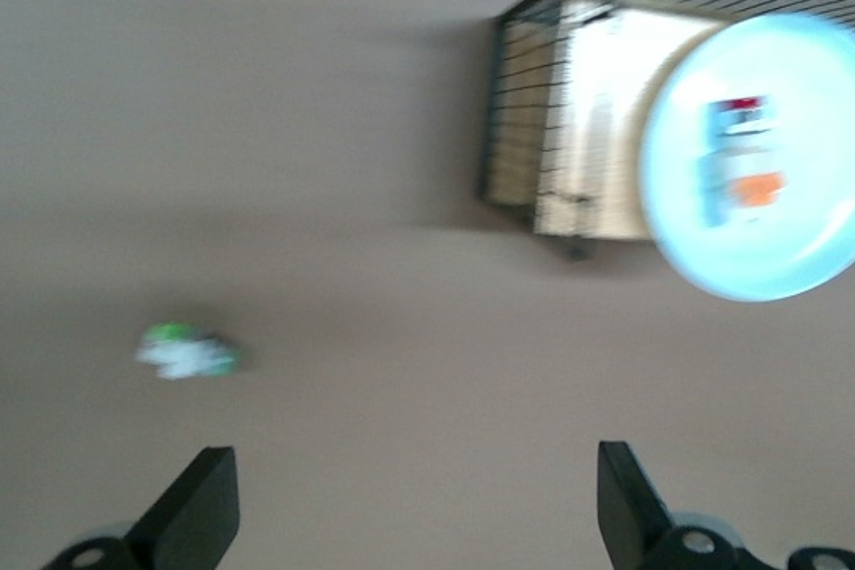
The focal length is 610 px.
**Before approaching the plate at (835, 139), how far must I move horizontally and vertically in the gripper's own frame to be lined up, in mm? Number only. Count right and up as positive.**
[260, 98]

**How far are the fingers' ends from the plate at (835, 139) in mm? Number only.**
374

